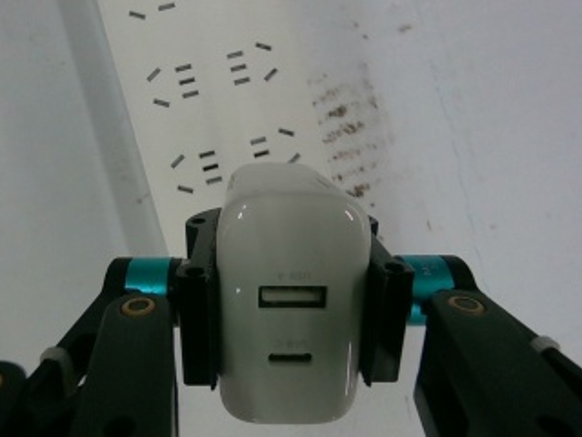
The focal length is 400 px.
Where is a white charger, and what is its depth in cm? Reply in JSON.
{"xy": [293, 226], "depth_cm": 7.7}
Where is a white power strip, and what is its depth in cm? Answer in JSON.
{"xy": [206, 53], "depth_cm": 18.6}
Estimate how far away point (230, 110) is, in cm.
18.8
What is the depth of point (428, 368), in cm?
7.2
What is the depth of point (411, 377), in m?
0.229
